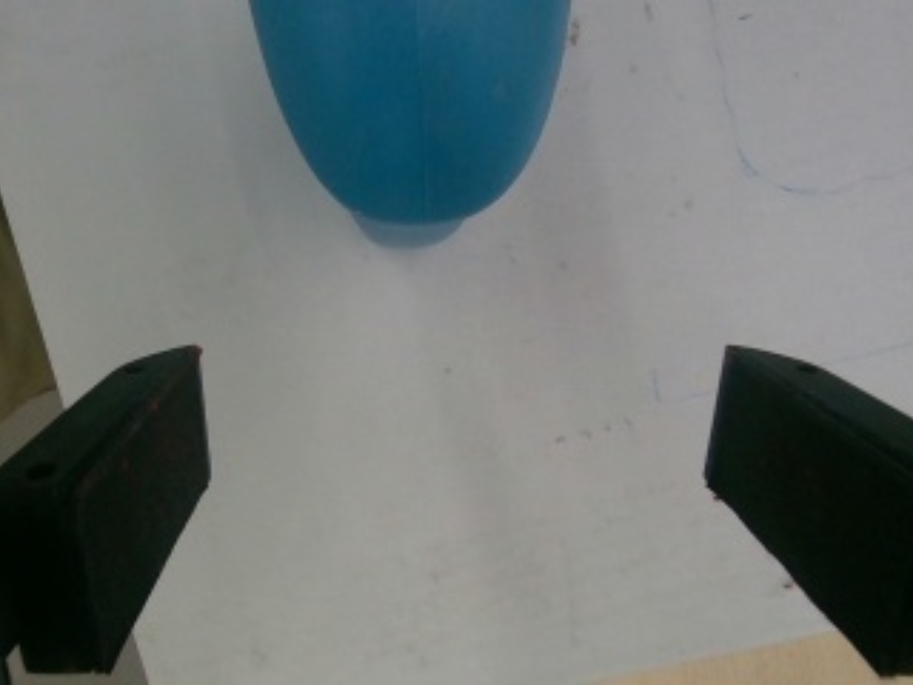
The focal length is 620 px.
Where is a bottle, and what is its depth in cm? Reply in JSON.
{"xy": [415, 98], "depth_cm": 9.4}
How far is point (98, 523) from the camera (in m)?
0.066
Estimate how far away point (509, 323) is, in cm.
26.3
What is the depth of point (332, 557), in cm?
27.4
